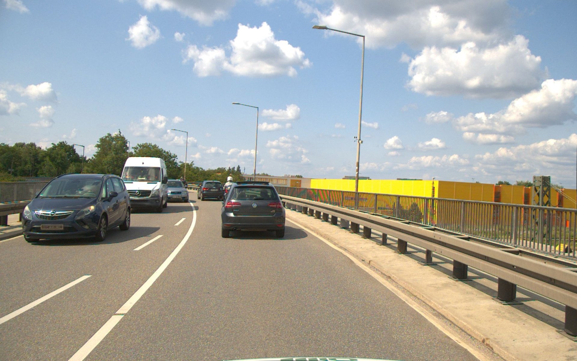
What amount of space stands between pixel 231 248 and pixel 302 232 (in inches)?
152

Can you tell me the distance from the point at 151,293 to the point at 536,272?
4690 mm

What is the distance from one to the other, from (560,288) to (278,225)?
27.2 feet

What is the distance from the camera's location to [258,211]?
12.2 metres

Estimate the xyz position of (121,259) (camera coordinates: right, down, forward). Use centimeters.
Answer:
(-327, 149, 927)

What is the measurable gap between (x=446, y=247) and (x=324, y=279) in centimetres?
190

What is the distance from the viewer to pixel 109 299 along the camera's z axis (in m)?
6.19

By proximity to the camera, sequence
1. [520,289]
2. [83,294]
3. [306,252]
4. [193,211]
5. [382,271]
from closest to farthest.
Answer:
[520,289] → [83,294] → [382,271] → [306,252] → [193,211]

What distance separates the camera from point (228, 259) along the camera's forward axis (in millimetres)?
9332

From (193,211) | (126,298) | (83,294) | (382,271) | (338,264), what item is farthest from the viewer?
(193,211)

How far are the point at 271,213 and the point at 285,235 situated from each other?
2.31 ft

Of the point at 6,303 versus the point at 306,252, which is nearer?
the point at 6,303

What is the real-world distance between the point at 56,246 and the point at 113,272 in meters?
3.85

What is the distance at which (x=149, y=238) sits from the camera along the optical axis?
12.6 m

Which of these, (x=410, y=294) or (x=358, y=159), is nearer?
(x=410, y=294)

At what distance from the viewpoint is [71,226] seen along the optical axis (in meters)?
11.5

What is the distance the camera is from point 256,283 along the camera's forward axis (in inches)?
282

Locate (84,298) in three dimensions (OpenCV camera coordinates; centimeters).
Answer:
(-267, 148, 622)

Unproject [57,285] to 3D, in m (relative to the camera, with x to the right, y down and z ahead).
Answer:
(-3.41, 1.48, 7.04)

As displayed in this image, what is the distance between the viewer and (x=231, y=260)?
9322 mm

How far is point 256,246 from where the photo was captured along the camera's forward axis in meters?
11.2

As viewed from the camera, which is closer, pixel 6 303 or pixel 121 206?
pixel 6 303

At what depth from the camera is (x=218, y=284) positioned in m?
7.10
